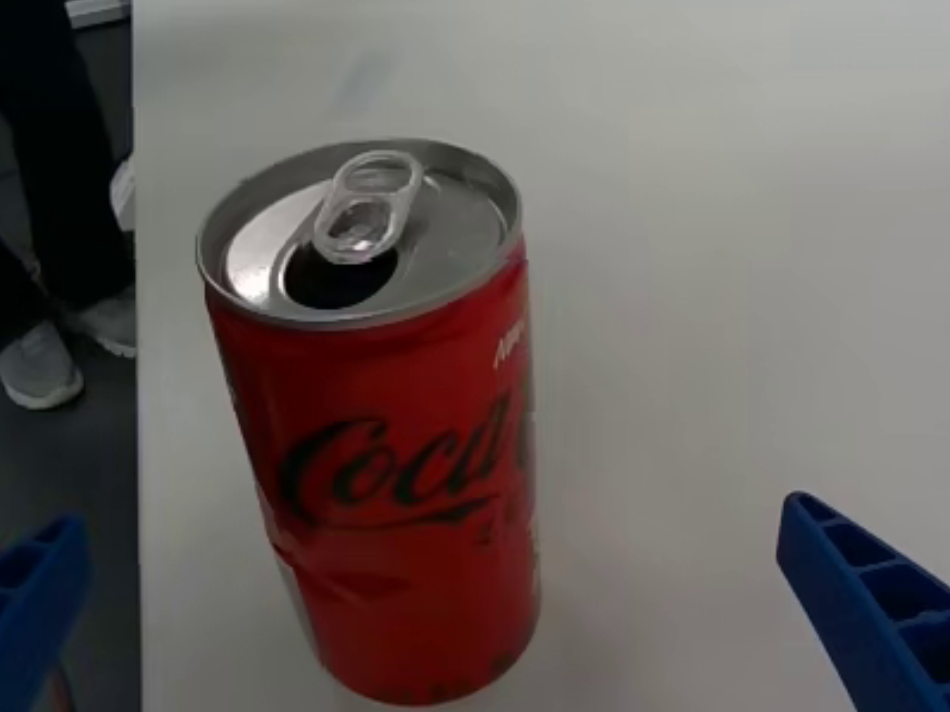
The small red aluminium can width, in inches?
1.9 in
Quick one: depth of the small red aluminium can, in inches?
5.5 in
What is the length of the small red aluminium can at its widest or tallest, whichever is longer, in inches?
4.3 in
